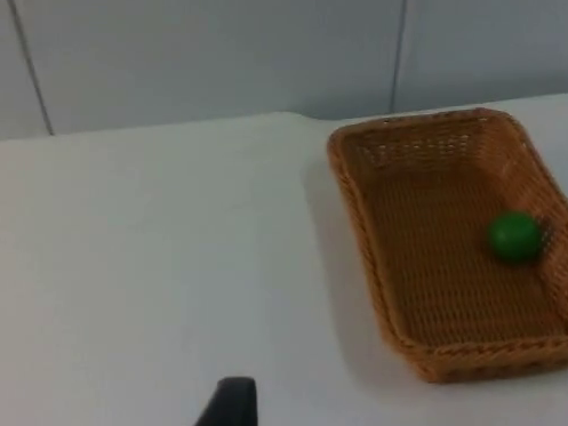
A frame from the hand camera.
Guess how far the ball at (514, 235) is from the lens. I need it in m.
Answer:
roughly 0.616 m
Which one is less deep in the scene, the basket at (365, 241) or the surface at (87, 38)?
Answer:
the basket at (365, 241)
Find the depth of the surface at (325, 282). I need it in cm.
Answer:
roughly 63.7 cm
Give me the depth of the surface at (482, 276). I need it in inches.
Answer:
roughly 24.7 in
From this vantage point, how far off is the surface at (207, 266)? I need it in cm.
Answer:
roughly 65.1 cm
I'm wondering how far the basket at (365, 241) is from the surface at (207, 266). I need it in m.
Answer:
roughly 0.154 m
